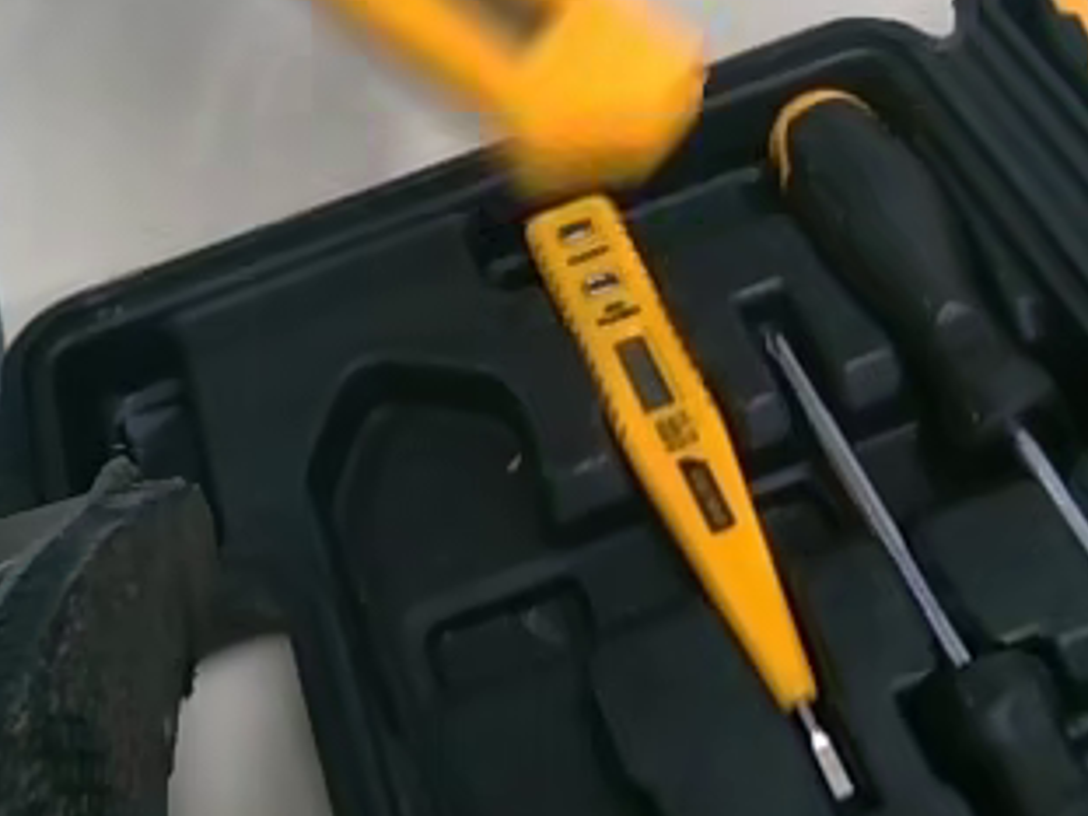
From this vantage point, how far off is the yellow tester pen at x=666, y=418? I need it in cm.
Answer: 23.7 centimeters.
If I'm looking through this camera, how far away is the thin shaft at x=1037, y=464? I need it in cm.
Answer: 22.3 centimeters.
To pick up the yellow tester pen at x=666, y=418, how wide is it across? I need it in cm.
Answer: 1.4 centimeters.
